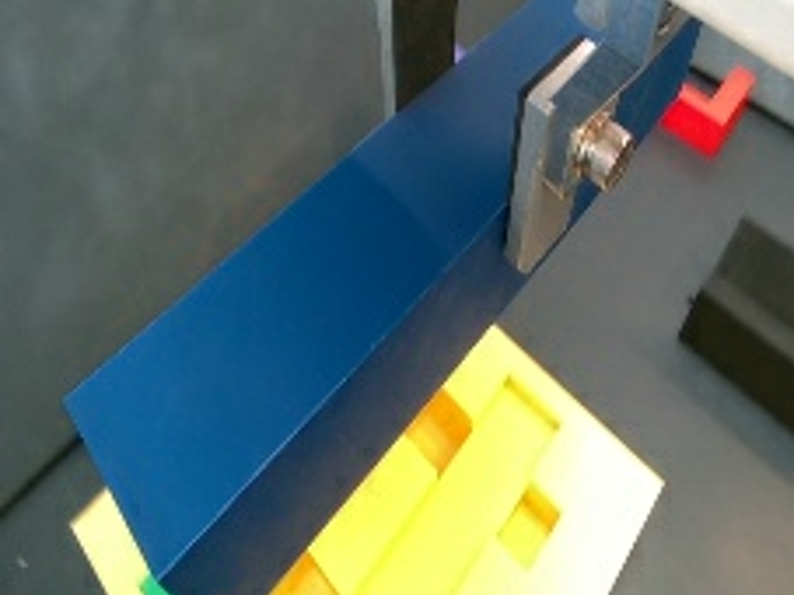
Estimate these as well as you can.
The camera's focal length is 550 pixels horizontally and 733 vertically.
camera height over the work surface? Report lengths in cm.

34.5 centimeters.

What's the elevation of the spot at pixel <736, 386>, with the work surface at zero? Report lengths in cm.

0.0 centimeters.

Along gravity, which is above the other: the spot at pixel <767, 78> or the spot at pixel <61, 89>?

The spot at pixel <61, 89>.

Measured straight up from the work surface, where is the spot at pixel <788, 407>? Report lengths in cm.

1.6 centimeters.

